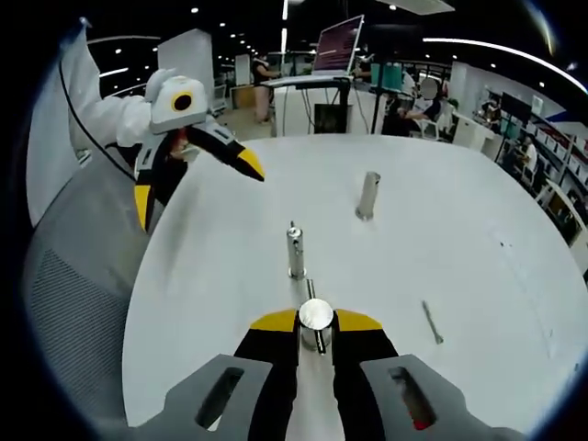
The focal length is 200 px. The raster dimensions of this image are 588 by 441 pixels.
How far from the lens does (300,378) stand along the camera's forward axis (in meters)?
0.126

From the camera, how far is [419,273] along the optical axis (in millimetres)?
198

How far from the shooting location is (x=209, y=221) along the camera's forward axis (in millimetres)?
262

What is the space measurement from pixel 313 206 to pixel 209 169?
270 mm

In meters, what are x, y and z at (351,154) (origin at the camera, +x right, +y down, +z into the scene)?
(0.104, -0.164, 0.425)

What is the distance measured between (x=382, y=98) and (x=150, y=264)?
7.340ft

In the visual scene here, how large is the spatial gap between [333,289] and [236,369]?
149mm

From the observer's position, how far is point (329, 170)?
36.7 centimetres

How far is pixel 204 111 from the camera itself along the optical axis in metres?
0.196

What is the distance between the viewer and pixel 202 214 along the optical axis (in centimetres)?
27.5

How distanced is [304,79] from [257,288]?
0.549 meters

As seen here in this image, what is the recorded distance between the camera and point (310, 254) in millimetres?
221

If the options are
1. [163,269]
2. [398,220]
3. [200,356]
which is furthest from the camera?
[398,220]

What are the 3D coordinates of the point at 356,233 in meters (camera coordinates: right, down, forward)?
(0.065, 0.011, 0.245)

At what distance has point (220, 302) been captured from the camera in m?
0.175

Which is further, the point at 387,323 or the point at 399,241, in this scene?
the point at 399,241

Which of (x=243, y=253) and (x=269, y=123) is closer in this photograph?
(x=243, y=253)

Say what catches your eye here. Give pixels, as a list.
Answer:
- grey mesh chair (74, 303)
